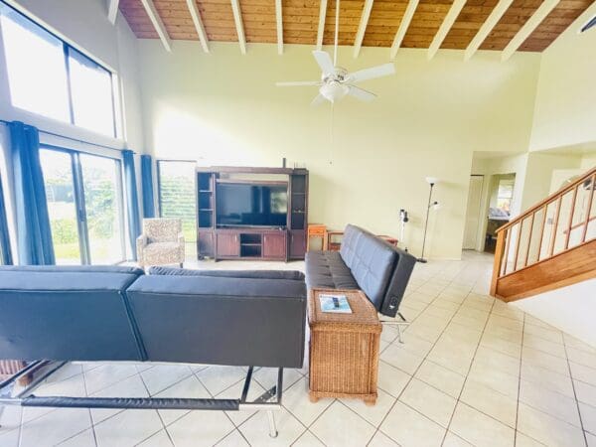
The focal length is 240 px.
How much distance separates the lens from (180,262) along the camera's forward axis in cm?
402

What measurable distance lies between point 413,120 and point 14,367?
20.2 feet

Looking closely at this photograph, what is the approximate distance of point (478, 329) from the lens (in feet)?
8.30

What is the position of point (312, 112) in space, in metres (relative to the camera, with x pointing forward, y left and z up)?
(4.83, -0.29, 2.23)

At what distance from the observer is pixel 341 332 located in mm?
1491

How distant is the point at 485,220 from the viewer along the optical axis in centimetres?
600

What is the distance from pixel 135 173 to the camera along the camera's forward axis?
4.55 meters

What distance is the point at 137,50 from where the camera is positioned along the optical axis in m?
4.62

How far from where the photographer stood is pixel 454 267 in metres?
4.66

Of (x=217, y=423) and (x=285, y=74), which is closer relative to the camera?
(x=217, y=423)

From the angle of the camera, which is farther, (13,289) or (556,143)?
(556,143)

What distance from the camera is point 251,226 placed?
4723 millimetres

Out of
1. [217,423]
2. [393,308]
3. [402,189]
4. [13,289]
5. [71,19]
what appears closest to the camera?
[13,289]

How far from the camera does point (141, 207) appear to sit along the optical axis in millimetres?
4789

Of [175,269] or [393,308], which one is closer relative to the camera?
[175,269]

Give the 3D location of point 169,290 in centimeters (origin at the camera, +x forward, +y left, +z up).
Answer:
(124, 66, -35)

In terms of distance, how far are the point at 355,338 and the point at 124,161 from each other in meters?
4.85

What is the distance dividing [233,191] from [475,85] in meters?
5.18

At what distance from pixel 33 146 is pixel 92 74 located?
1997 millimetres

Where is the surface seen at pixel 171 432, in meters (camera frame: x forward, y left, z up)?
(1.38, 0.73, -1.21)

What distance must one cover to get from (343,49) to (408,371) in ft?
17.5

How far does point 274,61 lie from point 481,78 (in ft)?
13.4

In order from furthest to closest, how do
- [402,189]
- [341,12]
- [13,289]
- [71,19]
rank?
[402,189]
[341,12]
[71,19]
[13,289]
